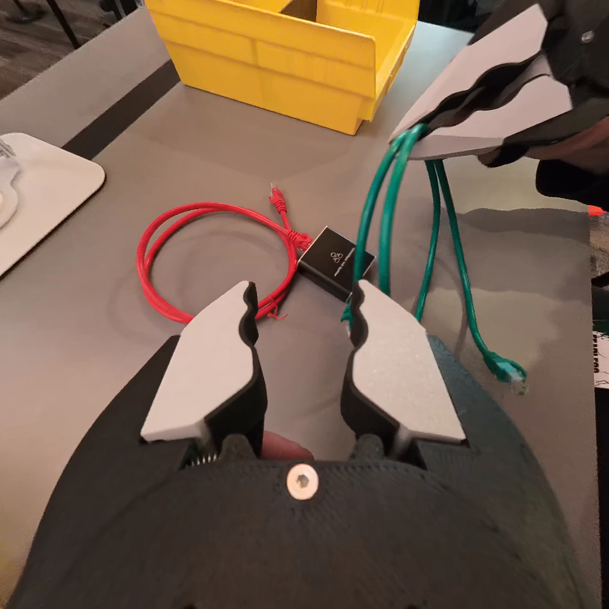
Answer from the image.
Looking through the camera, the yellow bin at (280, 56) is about two hundred eighty-six millimetres away.
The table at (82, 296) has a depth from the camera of two hundred forty millimetres.
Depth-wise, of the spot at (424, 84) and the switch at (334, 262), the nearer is the switch at (334, 262).
